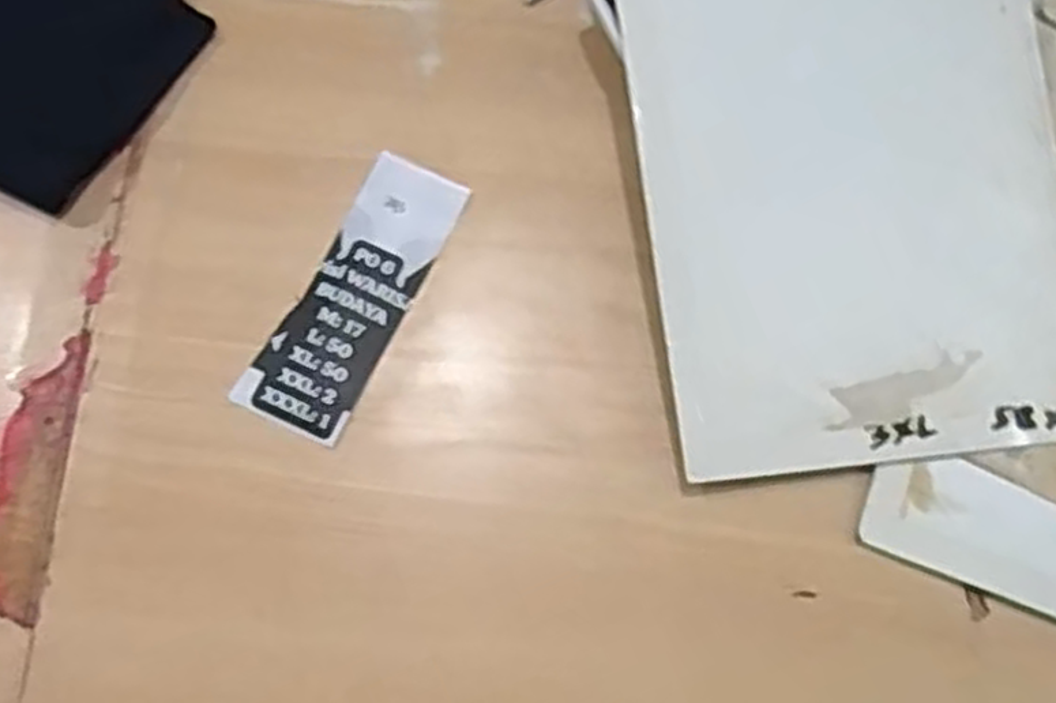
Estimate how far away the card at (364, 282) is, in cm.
68.8
